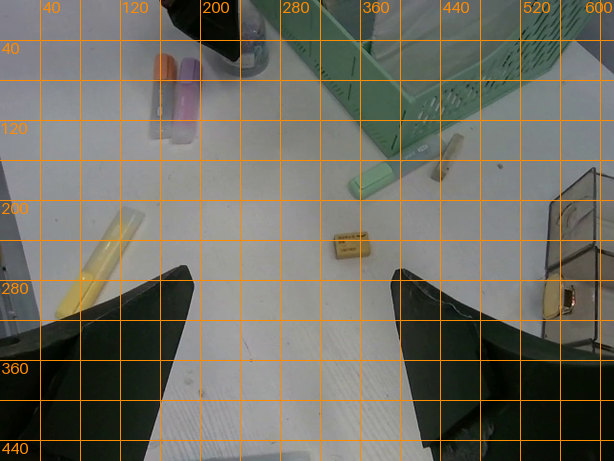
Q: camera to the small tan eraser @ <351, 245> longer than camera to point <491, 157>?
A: no
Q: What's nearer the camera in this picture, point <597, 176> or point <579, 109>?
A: point <597, 176>
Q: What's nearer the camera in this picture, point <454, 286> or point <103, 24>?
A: point <454, 286>
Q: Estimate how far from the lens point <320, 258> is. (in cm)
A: 36.4 cm
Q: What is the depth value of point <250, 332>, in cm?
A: 33.5 cm
